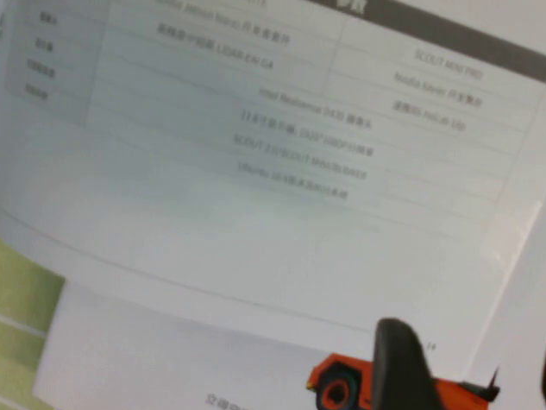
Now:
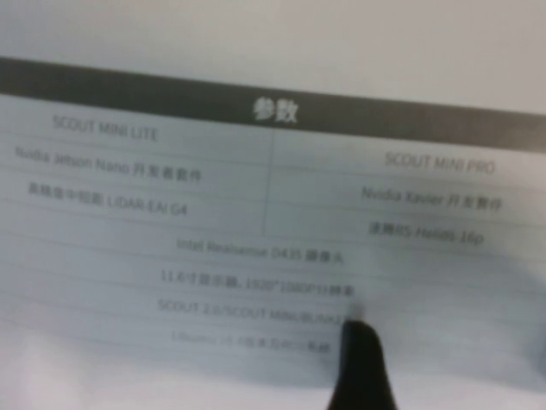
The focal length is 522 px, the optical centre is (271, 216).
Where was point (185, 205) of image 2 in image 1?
[272, 62]
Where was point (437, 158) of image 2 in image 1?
[447, 61]
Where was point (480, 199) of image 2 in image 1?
[468, 97]
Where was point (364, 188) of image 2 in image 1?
[396, 73]
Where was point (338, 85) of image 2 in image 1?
out of view
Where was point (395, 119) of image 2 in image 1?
[428, 27]
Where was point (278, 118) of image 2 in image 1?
[352, 8]
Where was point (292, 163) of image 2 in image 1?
[354, 44]
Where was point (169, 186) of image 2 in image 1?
[264, 44]
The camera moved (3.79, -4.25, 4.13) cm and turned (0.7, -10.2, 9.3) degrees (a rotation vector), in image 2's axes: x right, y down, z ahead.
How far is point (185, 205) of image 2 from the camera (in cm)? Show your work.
In image 1: (272, 62)
Lens distortion: small
Corrected for the turn = (272, 62) rotated by (-0.7, 10.2, -9.3) degrees = (341, 61)
Shift in x = 341 − 185 = 156 px
Pixels from centre = 341 − 271 = 70 px
Depth = (focal length × move right − pixels from centre × move ahead) ÷ shift = (522 × 3.79 − 70 × 4.13) ÷ 156 = (1978.38 − 289.1) ÷ 156 = 1689.28 ÷ 156 = 10.8 cm
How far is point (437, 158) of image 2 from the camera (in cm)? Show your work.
In image 1: (447, 61)
Lens distortion: small
Corrected for the turn = (447, 61) rotated by (-0.7, 10.2, -9.3) degrees = (527, 20)
Shift in y = 20 − 158 = -138 px
Pixels from centre = 20 − 216 = -196 px
Depth = (focal length × move down − pixels from centre × move ahead) ÷ shift = (522 × (-4.25) − (-196) × 4.13) ÷ (-138) = (-2218.5 − (-809.48)) ÷ (-138) = -1409.02 ÷ (-138) = 10.2 cm
